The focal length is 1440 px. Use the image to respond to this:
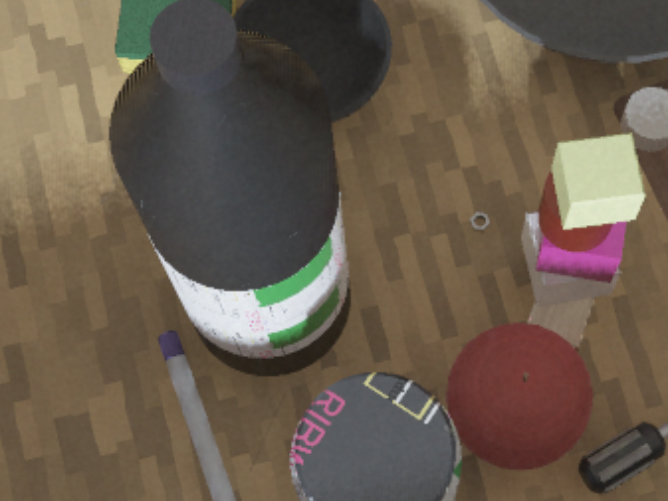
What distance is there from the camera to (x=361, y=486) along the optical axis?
2.071ft

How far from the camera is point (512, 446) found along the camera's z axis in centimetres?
70.5

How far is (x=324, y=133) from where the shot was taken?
0.57m

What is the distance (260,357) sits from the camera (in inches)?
29.15

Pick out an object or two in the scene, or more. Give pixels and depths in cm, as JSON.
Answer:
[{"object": "screwdriver", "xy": [639, 446], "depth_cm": 73.6}, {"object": "bottle", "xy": [236, 187], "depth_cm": 54.5}, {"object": "bowl", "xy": [326, 34], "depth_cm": 83.9}]

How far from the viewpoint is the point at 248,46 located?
0.53 metres

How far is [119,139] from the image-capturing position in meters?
0.56

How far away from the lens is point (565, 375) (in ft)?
2.32
